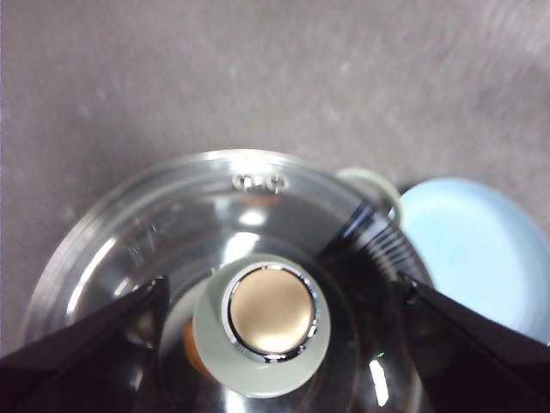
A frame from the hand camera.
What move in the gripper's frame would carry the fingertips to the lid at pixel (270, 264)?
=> 0.2 in left / 0.8 in down / 2.0 in forward
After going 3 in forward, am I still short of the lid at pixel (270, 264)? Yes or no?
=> No
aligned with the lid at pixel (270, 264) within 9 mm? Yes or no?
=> No
